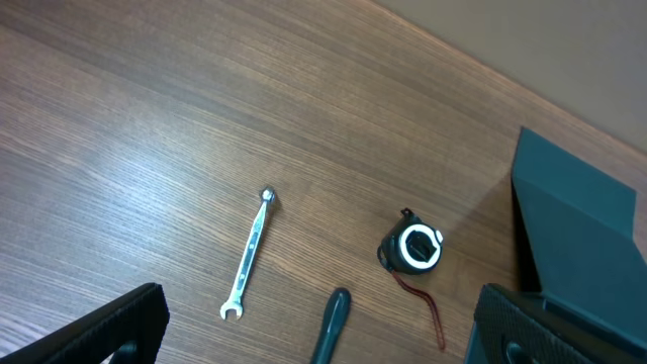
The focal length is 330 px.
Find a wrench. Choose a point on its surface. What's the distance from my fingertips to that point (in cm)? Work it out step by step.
Where the fingertips would meet: at (320, 299), depth ≈ 9.5 cm
Wrench: at (233, 304), depth ≈ 30.4 cm
Forward = object depth - fingertip depth = 30.4 - 9.5 = 20.9 cm
Right of the fingertips ≈ -8.3 cm
Down from the fingertips ≈ 7.9 cm
Straight-line distance = sqrt(forward^2 + right^2 + down^2) = sqrt(20.9^2 + (-8.3)^2 + 7.9^2) = 23.8 cm
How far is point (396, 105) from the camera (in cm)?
41.5
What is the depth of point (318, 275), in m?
0.334
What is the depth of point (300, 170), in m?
0.360
